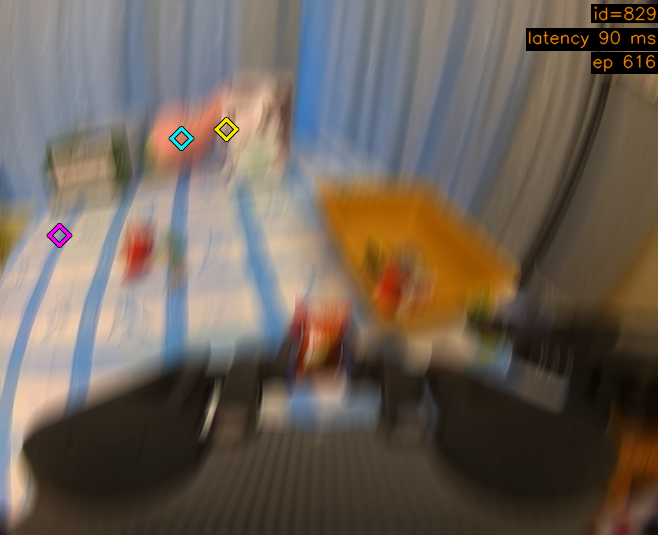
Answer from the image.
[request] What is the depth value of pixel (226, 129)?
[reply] That's 56.7 cm.
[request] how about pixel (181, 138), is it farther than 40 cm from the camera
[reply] yep
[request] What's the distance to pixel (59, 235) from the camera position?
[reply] Somewhere near 41.6 cm.
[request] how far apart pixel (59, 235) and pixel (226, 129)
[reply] My estimate is 39.6 cm.
